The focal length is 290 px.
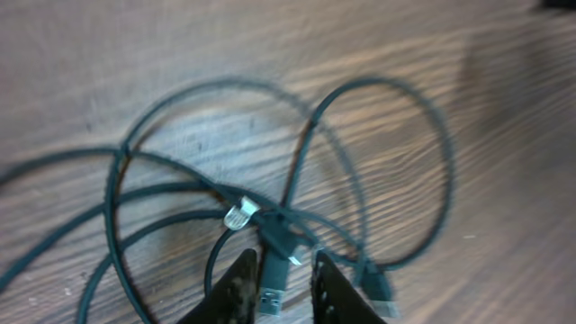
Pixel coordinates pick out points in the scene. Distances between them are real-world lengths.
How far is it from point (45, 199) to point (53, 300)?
0.04 m

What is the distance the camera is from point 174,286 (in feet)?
0.46

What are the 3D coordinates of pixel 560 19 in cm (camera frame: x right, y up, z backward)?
(24.0, 12.7, -25.7)

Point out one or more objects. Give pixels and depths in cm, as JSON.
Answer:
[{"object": "dark USB plug", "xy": [269, 290], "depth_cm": 14.2}, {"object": "silvery plug", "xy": [239, 216], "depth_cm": 14.0}]

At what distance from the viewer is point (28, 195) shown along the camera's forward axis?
0.429 ft

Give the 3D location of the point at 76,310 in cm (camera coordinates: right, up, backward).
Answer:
(-9.5, -6.6, -12.9)

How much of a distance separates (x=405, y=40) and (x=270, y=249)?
0.557 feet

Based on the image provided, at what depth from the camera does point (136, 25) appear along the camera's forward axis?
155 millimetres

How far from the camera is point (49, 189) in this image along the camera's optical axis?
0.438 feet

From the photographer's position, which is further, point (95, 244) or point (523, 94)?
point (523, 94)

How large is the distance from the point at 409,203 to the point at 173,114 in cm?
15.1

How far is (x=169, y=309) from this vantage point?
0.14m

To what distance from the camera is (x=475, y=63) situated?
221mm

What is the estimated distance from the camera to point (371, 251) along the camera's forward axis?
17.3cm

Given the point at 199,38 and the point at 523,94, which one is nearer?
the point at 199,38

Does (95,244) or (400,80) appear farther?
(400,80)

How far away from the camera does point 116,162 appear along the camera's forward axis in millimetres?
142

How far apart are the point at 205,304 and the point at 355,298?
0.03 metres
